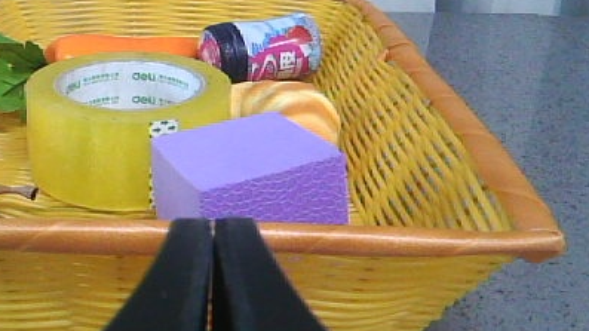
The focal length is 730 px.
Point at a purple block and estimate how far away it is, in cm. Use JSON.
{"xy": [255, 171], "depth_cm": 25.8}
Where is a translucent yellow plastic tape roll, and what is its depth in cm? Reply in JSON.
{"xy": [112, 132], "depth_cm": 33.9}
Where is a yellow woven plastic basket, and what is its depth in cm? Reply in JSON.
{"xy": [439, 153], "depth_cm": 31.3}
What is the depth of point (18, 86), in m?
0.46
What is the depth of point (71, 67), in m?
0.41
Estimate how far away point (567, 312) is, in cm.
30.3
